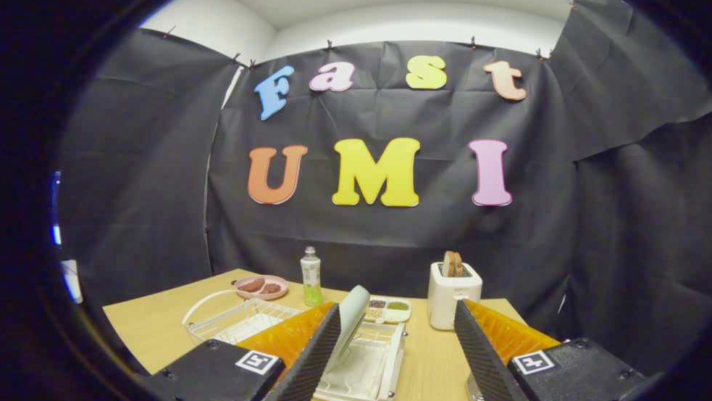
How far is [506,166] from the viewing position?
50.7cm

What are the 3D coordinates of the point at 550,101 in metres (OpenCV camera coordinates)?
(0.542, -0.353, 0.440)

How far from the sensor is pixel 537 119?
465 millimetres

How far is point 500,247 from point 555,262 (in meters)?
0.18

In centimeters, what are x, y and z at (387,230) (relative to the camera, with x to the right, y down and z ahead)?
(8.1, 9.2, 61.2)

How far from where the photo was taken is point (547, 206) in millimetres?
457

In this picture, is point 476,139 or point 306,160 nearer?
point 476,139

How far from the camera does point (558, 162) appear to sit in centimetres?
44.2

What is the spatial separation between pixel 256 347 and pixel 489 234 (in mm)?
591

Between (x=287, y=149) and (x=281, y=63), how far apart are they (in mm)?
478

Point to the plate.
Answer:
[351,317]

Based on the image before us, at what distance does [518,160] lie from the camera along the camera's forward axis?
0.49m

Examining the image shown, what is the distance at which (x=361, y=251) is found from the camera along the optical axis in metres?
0.63

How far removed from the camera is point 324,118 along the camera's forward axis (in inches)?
27.00

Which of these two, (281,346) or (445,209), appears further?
(445,209)

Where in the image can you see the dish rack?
(373, 374)

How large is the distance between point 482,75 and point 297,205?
726 millimetres

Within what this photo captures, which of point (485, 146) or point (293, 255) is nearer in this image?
point (485, 146)

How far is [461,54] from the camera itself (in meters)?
0.55
